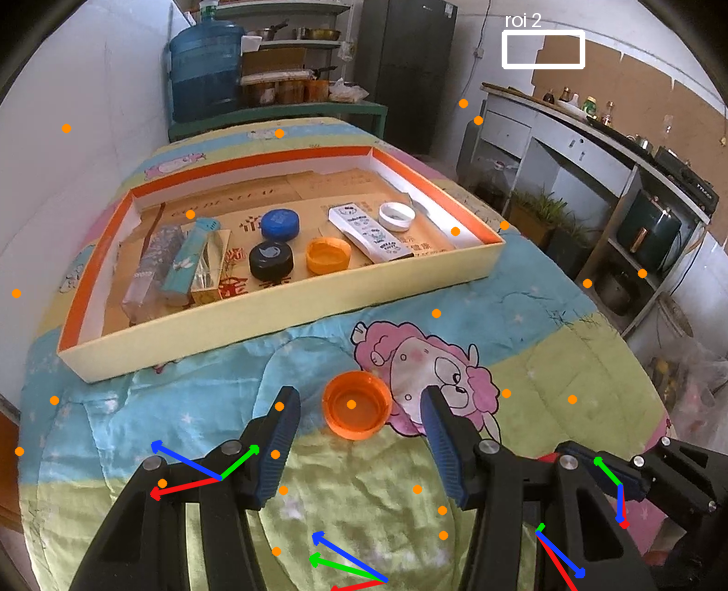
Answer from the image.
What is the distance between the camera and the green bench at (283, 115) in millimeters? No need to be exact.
814

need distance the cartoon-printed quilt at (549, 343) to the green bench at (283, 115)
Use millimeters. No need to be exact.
1017

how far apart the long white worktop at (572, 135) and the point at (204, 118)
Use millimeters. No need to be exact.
1358

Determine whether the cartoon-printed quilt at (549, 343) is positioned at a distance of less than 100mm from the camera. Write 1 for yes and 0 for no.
0

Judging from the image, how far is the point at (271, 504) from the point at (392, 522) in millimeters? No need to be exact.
50

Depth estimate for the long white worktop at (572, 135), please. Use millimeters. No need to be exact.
758

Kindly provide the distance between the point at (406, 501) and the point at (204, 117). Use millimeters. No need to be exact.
1087

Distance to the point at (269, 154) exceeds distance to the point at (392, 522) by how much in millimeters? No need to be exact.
191

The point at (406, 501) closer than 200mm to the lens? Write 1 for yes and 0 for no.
1

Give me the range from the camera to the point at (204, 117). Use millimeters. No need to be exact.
708

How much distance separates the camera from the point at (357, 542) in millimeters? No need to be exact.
79

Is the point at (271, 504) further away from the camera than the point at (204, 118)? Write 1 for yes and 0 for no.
0

